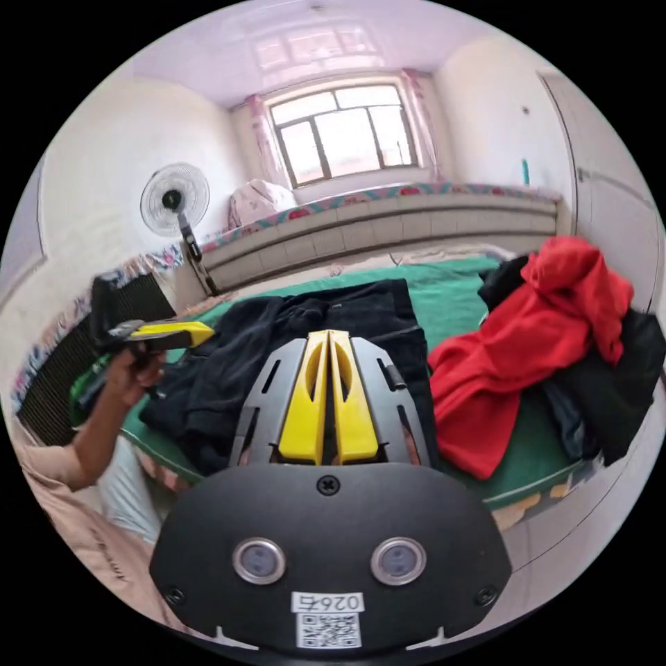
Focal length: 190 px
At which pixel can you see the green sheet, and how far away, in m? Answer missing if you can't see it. [451, 291], 0.58 m
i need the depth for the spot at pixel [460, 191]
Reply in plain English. The depth is 1.18 m.
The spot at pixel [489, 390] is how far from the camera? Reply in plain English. I'd say 0.24 m.
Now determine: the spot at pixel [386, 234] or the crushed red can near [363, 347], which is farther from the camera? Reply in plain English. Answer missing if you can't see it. missing
